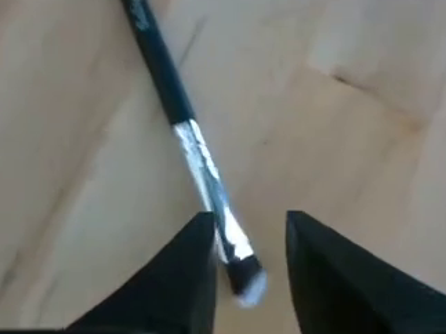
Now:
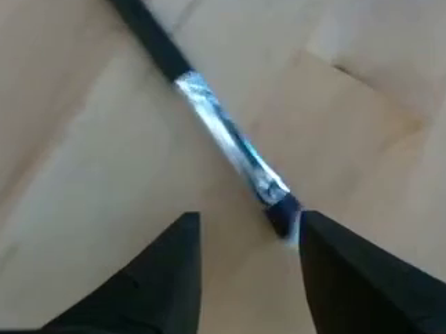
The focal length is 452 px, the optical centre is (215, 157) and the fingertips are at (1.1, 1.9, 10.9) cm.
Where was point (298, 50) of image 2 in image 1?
[298, 65]
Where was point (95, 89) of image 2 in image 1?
[117, 119]
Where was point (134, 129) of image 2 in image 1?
[152, 158]
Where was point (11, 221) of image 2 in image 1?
[53, 255]
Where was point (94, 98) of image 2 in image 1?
[115, 129]
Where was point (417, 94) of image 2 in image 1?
[415, 97]
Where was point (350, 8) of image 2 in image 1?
[343, 20]
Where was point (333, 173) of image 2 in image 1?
[338, 182]
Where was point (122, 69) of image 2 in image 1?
[139, 101]
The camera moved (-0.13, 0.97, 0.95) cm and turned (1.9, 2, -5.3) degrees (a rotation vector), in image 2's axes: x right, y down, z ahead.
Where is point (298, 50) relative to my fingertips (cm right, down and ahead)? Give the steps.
Match in image 1: (298, 65)
Lens distortion: small
Corrected for the turn = (298, 65) rotated by (-1.9, -2, 5.3) degrees = (289, 88)
Disparity in y = 88 - 50 = 38 px
Pixels from centre = 88 - 157 = -69 px
Depth = (focal length * move down - pixels from centre * move ahead) / disparity = (452 * 0.97 - (-69) * 0.95) / 38 = (438.44 - (-65.55)) / 38 = 503.99 / 38 = 13.3 cm
Right of the camera = (x - centre x) * depth / focal length = (298 - 215) * 13.3 / 452 = 2.4 cm
Down from the camera = (y - centre y) * depth / focal length = (50 - 157) * 13.3 / 452 = -3.1 cm
Offset = (right, down, depth) - fingertips = (2.4, -3.1, 13.3) - (1.1, 1.9, 10.9) = (1.3, -5.0, 2.4) cm
Would closing now pinch that exact spot? no
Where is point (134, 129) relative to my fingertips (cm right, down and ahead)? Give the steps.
Match in image 1: (152, 158)
Lens distortion: small
Corrected for the turn = (152, 158) rotated by (-1.9, -2, 5.3) degrees = (135, 166)
Disparity in y = 166 - 129 = 37 px
Pixels from centre = 166 - 157 = 9 px
Depth = (focal length * move down - pixels from centre * move ahead) / disparity = (452 * 0.97 - 9 * 0.95) / 37 = (438.44 - 8.55) / 37 = 429.89 / 37 = 11.6 cm
Right of the camera = (x - centre x) * depth / focal length = (134 - 215) * 11.6 / 452 = -2.1 cm
Down from the camera = (y - centre y) * depth / focal length = (129 - 157) * 11.6 / 452 = -0.7 cm
Offset = (right, down, depth) - fingertips = (-2.1, -0.7, 11.6) - (1.1, 1.9, 10.9) = (-3.2, -2.6, 0.7) cm
Would closing now pinch that exact spot? no
